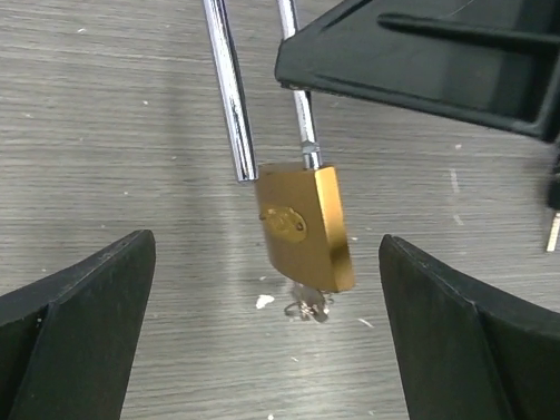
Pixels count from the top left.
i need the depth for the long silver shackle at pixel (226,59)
11.3 centimetres
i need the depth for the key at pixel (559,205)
30.5 centimetres
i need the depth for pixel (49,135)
22.8 centimetres
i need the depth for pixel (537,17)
11.5 centimetres
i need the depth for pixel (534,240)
31.0 centimetres
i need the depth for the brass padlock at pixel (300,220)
15.7 centimetres
